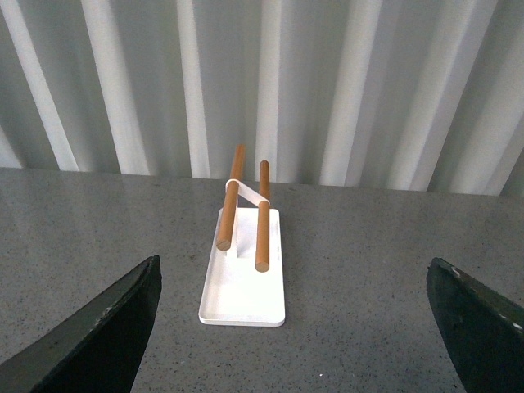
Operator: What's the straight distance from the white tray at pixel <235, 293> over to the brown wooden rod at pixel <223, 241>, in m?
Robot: 0.143m
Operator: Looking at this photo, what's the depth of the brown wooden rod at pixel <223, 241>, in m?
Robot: 0.322m
